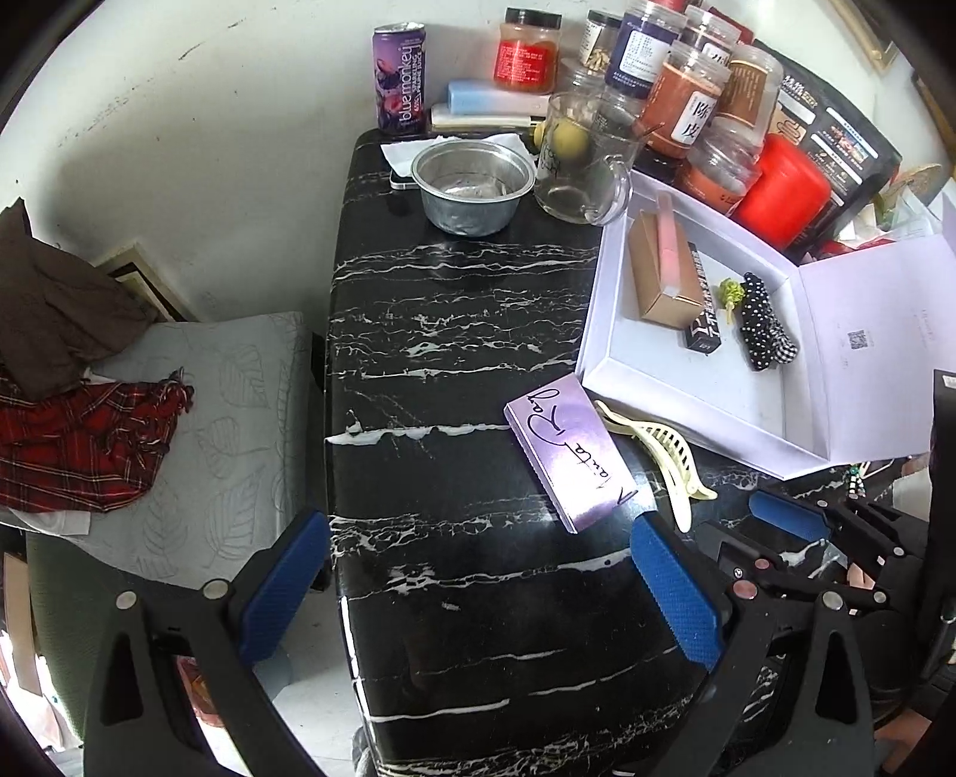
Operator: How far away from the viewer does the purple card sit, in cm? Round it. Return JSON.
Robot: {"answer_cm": 21}
